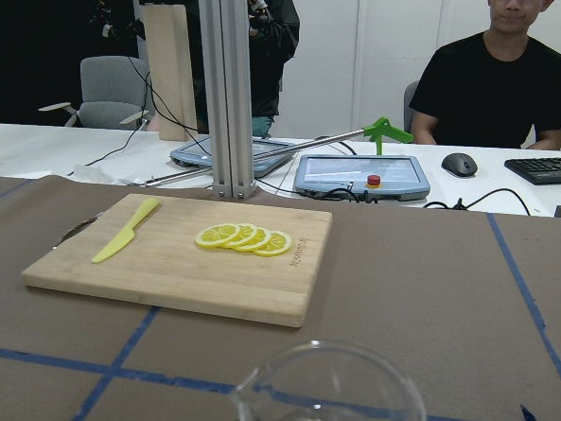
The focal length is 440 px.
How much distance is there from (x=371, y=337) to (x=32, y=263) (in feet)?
1.400

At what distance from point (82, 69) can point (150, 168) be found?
65.51 inches

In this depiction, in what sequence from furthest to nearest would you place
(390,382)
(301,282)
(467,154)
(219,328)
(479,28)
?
(479,28) → (467,154) → (301,282) → (219,328) → (390,382)

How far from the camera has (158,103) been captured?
4.454ft

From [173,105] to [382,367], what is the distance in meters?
1.144

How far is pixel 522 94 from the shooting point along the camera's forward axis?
1437 mm

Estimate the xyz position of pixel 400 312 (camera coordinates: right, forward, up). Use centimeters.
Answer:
(12.7, 46.2, -10.8)

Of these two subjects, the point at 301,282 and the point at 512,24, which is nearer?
the point at 301,282

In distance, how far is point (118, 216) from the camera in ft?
2.089

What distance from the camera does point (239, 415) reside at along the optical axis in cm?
34.9

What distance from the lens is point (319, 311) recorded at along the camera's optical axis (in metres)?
0.465

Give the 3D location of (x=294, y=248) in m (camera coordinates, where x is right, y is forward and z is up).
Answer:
(0.018, 0.549, -0.047)

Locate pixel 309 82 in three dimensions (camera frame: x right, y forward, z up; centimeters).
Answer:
(17.0, 253.2, 74.2)

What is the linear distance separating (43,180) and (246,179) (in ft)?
1.307

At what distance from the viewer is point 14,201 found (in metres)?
0.730

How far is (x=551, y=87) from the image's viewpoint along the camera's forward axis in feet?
4.648

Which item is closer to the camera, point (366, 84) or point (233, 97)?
point (233, 97)

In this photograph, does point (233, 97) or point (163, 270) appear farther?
point (233, 97)

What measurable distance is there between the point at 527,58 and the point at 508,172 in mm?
564

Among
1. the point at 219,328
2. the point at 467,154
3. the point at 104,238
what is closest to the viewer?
the point at 219,328

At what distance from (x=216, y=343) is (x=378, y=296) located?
18.6 centimetres

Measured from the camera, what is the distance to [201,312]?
46.3 centimetres

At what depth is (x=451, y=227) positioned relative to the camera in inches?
24.76
